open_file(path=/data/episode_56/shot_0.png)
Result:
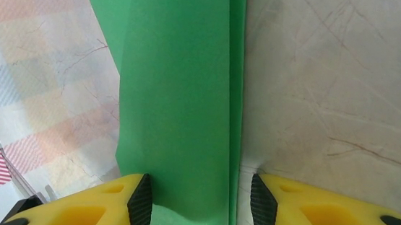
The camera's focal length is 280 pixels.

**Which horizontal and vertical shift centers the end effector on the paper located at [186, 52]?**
Left by 0.2in, up by 1.9in

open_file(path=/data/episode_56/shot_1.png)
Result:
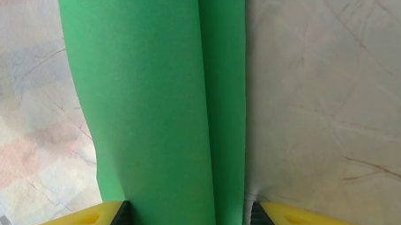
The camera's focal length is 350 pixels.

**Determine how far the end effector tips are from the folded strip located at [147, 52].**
2.0in

